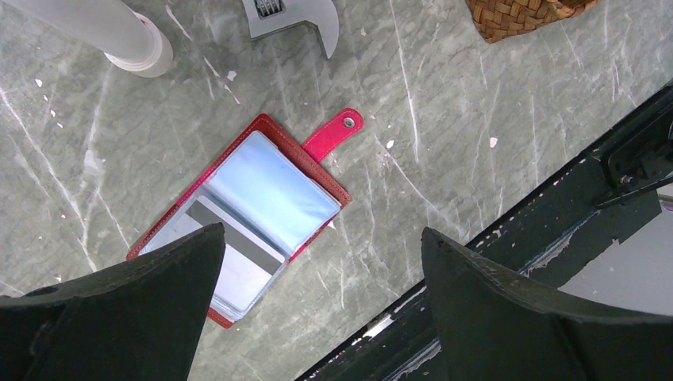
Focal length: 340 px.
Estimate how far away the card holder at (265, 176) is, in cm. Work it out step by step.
Actual size ~ 10.2 cm
Edges: (215, 160), (306, 244)
Size in pixels = sqrt((306 - 215)**2 + (244 - 160)**2) = 124 px
Depth = focal length * actual size / size in pixels = 340 * 10.2 / 124 = 28.0 cm
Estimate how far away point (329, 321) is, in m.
0.329
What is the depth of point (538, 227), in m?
0.363
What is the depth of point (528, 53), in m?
0.317
